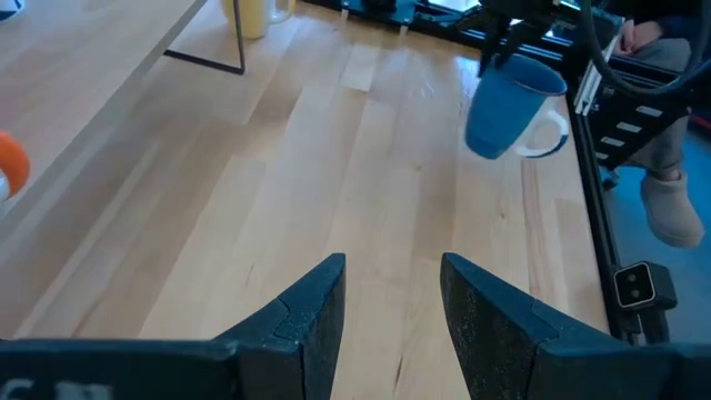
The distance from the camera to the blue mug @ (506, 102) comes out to 41.6 cm.
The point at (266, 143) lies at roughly 45.3 cm from the camera.
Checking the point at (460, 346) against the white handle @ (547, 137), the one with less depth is the point at (460, 346).
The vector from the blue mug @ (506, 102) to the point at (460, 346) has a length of 38.8 cm.
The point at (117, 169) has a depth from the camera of 40.0 cm.
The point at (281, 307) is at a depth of 7.0 cm.
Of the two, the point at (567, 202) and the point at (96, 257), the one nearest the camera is the point at (96, 257).
